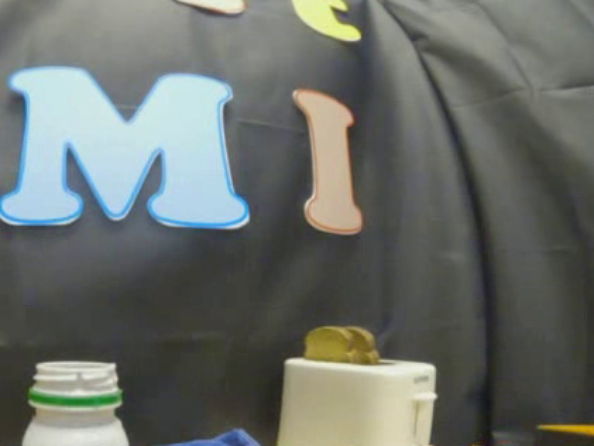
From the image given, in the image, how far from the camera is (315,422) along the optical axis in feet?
1.78

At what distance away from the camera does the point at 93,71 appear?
589 millimetres

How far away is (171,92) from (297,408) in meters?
0.53

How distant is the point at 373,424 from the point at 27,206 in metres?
0.52

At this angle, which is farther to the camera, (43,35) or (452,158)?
(452,158)

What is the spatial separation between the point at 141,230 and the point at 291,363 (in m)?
0.29

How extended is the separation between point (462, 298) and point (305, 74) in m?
0.54

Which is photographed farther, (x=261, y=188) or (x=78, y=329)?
(x=261, y=188)

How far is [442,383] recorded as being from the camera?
80.5 cm

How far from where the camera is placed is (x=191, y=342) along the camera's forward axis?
57.1cm

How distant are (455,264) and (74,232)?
0.70 metres

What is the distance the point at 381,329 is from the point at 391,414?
0.841ft

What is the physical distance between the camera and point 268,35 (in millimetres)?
760

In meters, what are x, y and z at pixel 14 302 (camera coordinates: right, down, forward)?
(-0.337, 0.102, 0.466)

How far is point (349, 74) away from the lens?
33.07 inches

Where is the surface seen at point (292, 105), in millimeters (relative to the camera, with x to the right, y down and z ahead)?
(9, -219, 742)

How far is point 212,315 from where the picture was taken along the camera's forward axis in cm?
59.5

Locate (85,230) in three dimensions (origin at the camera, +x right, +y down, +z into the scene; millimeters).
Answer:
(-262, 6, 529)

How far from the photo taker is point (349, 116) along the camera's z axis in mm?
807

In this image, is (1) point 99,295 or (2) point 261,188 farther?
(2) point 261,188

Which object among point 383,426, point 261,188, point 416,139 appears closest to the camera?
point 383,426

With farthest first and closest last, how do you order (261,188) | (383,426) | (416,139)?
(416,139) > (261,188) > (383,426)

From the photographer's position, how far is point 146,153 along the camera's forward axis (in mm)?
590
